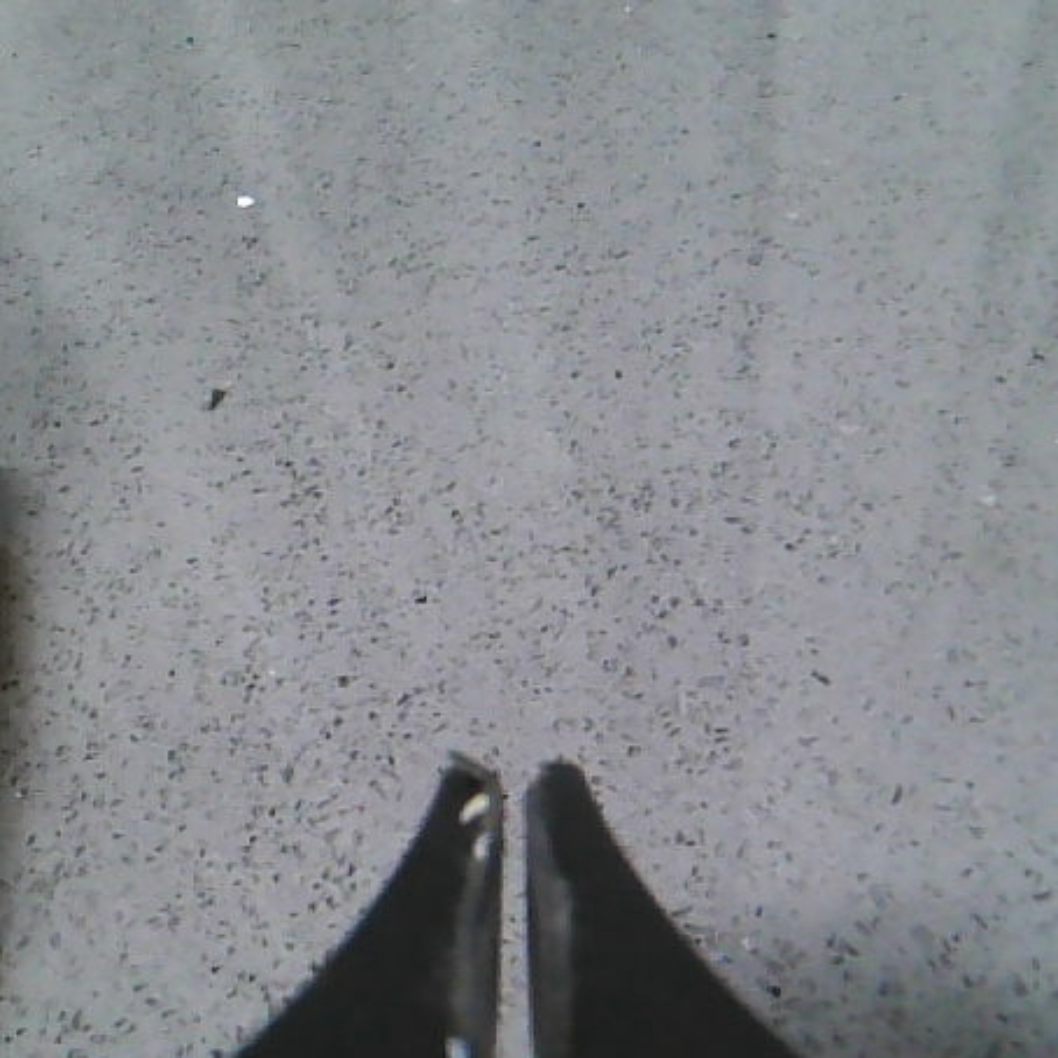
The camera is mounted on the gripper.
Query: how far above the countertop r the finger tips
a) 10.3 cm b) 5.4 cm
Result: a) 10.3 cm
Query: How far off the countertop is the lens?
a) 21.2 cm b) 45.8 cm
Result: a) 21.2 cm
